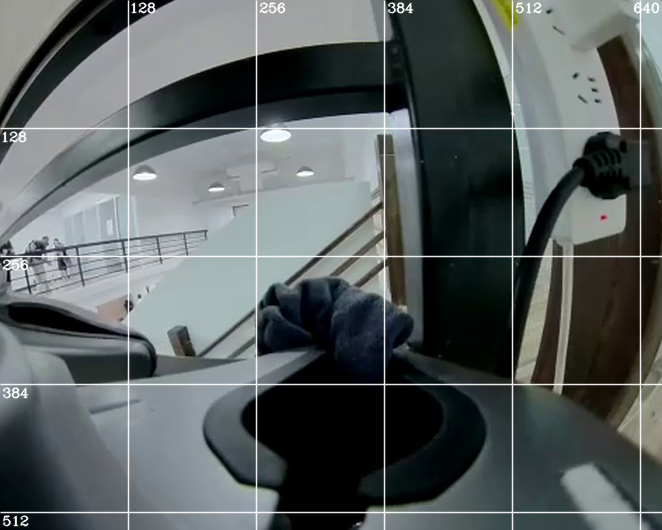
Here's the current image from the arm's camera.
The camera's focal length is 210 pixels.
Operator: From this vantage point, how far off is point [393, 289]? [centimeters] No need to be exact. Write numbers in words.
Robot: One hundred forty-seven centimetres.
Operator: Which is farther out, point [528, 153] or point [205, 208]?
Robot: Point [205, 208].
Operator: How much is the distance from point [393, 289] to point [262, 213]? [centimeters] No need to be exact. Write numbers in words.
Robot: One hundred twelve centimetres.
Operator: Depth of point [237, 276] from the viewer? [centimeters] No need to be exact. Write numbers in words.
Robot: One hundred sixty-four centimetres.
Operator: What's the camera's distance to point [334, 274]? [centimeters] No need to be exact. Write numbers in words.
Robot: One hundred fifty-five centimetres.
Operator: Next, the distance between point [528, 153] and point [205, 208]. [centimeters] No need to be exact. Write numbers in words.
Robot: Nine hundred thirty-eight centimetres.
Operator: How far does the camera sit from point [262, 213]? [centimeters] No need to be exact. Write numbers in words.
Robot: One hundred fifty-four centimetres.
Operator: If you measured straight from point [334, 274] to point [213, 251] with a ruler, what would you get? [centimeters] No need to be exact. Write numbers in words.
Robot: One hundred centimetres.
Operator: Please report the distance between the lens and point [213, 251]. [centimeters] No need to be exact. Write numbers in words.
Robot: One hundred sixty-three centimetres.
